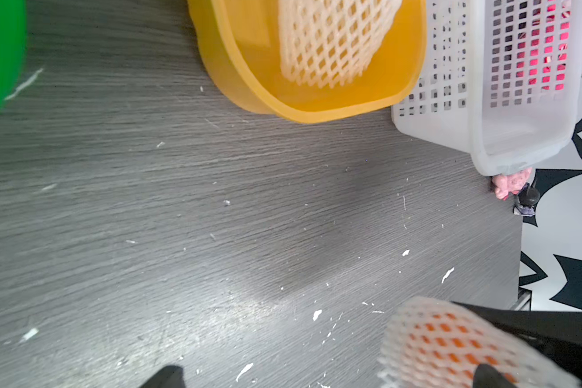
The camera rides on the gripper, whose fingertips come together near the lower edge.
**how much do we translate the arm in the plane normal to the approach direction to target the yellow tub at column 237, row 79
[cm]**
4.1 to the left, 7.8 up

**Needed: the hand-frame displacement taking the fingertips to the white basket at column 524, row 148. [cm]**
19.3 to the right, 1.4 up, 21.6 forward

